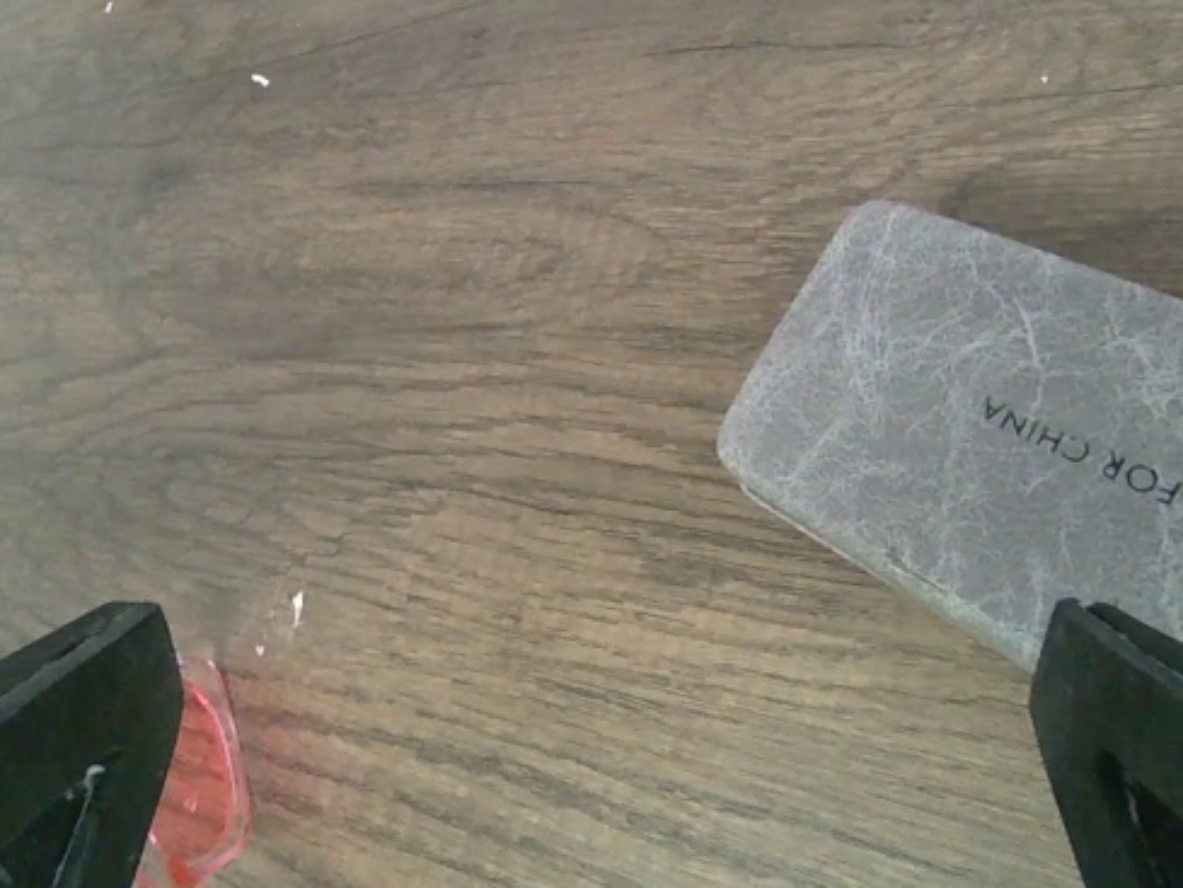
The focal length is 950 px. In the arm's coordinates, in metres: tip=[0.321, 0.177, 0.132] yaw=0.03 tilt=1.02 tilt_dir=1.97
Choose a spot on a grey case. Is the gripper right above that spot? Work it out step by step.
Grey case: at (1012, 429)
Going straight down, the gripper lands at: (908, 734)
Error right in the picture ~ 0.033 m
Error up in the picture ~ 0.046 m
Picture right, in the arm's axes = (cos(yaw), sin(yaw)) = (cos(0.03), sin(0.03)) = (1.000, 0.030)
Picture up, in the arm's axes = (-sin(yaw), cos(yaw)) = (-0.030, 1.000)
Move = error right * picture right + error up * picture up = 0.033 * (1.000, 0.030) + 0.046 * (-0.030, 1.000) = (0.032, 0.047) m
New position = tip + move = (0.321, 0.177) + (0.032, 0.047) = (0.353, 0.224) m
Distance to move = sqrt(0.032**2 + 0.047**2) = 0.057 m
Lined up (within 0.02 m)? 0.057 >= 0.02, so no
